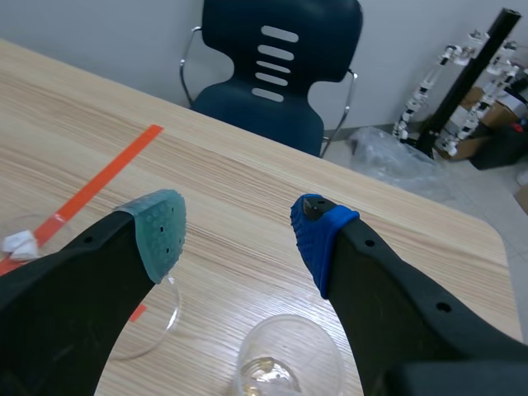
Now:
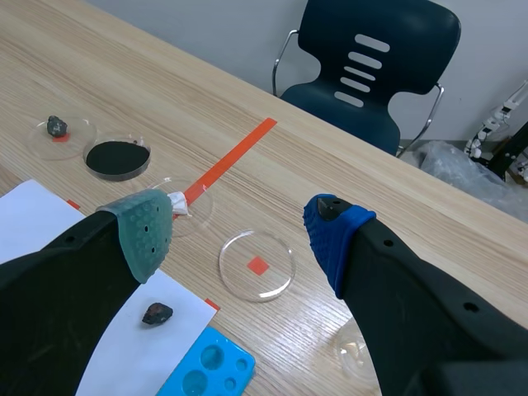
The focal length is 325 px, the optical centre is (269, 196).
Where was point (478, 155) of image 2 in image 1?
[405, 136]
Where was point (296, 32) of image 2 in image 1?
[199, 29]
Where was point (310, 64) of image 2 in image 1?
[222, 62]
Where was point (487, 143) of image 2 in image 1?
[413, 124]
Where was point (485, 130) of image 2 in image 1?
[408, 112]
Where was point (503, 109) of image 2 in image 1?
[421, 89]
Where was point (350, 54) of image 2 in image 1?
[259, 47]
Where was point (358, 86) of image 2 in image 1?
[275, 80]
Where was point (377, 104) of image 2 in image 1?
[297, 97]
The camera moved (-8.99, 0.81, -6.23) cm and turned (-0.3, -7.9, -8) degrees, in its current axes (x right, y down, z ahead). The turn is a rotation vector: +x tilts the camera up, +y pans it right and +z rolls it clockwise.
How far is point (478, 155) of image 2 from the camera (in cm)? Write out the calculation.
In image 1: (405, 136)
Lens distortion: small
Without the rotation = (405, 136) rotated by (0.3, 7.9, 8) degrees = (469, 154)
Shift in x = 469 - 478 = -9 px, too small to triangulate
Depth by eye ≈ 155.2 cm
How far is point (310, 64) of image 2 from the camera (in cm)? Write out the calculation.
In image 1: (222, 62)
Lens distortion: small
Without the rotation = (222, 62) rotated by (0.3, 7.9, 8) degrees = (286, 59)
Shift in x = 286 - 310 = -24 px
Pixels from centre = 286 - 269 = 17 px
Depth = (focal length * move right - pixels from centre * move ahead) / shift = (325 * (-8.99) - 17 * (-6.23)) / (-24) = (-2921.75 - (-105.91)) / (-24) = -2815.84 / (-24) = 117.3 cm
